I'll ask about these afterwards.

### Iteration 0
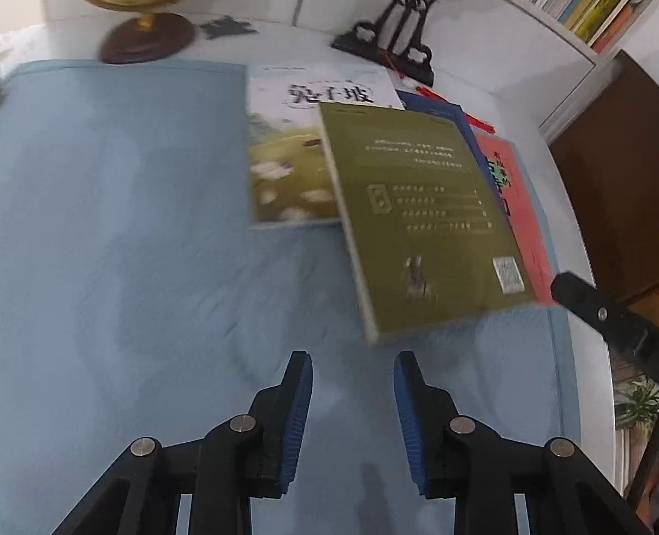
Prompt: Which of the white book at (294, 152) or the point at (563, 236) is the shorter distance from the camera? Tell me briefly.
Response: The white book at (294, 152) is the nearer one.

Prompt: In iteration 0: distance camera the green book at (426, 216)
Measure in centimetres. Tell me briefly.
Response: 25.9 centimetres from the camera.

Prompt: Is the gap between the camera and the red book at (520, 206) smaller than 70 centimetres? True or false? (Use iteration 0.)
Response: True


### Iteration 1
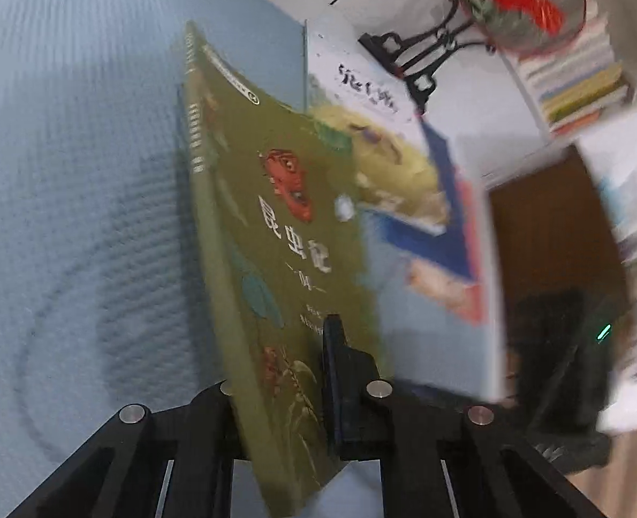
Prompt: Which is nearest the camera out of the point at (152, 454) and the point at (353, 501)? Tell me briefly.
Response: Pretty sure it's the point at (152, 454).

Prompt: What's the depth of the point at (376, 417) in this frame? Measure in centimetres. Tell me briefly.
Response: That's 7.8 centimetres.

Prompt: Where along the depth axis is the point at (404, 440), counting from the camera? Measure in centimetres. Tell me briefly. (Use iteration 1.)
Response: That's 6.4 centimetres.

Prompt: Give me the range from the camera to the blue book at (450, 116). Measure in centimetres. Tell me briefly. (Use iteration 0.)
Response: The depth is 35.0 centimetres.

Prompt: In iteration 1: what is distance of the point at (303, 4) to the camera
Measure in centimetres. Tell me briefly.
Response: Depth: 34.5 centimetres.

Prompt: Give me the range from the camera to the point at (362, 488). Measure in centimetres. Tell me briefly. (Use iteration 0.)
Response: Somewhere near 17.5 centimetres.

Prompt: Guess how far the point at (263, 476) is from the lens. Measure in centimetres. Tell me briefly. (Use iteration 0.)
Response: I'd say 6.4 centimetres.

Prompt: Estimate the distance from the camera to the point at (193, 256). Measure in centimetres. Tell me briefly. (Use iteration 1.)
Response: 15.8 centimetres or so.

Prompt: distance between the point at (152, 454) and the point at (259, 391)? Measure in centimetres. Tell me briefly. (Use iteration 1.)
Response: They're about 3.4 centimetres apart.

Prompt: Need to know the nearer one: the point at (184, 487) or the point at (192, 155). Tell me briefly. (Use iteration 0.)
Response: That's the point at (184, 487).

